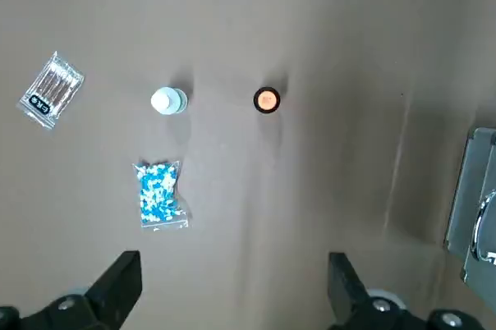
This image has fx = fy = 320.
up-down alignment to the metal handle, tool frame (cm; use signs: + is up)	-13
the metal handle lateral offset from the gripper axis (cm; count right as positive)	34
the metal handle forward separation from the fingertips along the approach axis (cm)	27
